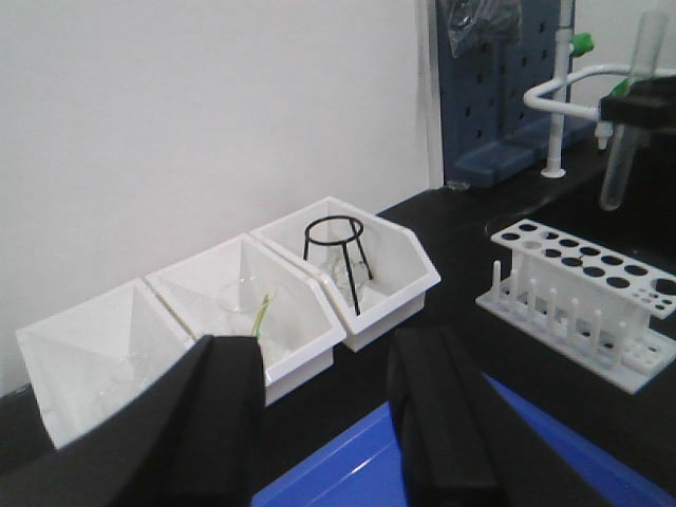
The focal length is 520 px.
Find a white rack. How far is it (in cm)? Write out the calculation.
Pixel: (581, 296)
Endpoints: (553, 347), (610, 251)
Size in pixels = √((610 - 553)² + (347 - 251)²) = 112 px
Real size ≈ 13.3 cm
Distance from the camera = focal length × real size / size in pixels = 520 × 13.3 / 112 = 61.8 cm
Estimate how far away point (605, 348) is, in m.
0.604
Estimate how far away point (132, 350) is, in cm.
69.7
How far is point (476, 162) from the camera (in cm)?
103.3
